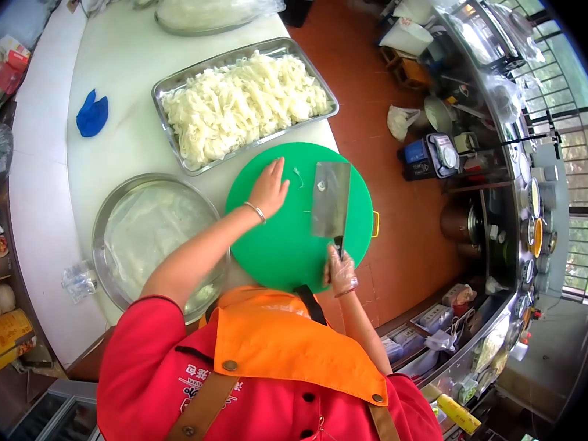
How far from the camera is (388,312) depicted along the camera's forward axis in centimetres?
153.5

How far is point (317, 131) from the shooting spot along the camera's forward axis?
65.5cm

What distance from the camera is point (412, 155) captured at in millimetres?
1395

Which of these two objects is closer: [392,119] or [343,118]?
[392,119]

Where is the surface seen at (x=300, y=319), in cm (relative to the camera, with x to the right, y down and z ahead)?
(1.1, 13.4, 28.6)

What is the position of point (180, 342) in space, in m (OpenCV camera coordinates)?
(-0.129, 0.142, 0.210)

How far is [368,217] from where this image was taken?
62.5cm

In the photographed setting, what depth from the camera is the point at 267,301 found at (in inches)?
16.90

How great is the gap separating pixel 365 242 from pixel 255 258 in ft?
1.023

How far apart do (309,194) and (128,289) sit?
0.594 m

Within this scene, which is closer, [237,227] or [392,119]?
[237,227]

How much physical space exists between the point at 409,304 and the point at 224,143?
1.764 metres

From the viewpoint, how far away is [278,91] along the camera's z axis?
1.874ft

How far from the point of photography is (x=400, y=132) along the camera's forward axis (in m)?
1.514

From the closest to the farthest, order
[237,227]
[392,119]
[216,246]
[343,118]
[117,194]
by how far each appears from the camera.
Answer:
1. [216,246]
2. [237,227]
3. [117,194]
4. [392,119]
5. [343,118]

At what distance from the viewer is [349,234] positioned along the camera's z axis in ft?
1.926

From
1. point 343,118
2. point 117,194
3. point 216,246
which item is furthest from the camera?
point 343,118

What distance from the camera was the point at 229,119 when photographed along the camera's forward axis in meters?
0.530

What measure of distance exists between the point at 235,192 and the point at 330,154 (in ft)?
0.911

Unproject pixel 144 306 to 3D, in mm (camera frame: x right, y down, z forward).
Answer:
(-201, 117, 240)

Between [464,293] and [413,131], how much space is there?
135.8cm

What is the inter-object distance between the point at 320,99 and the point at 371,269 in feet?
4.806
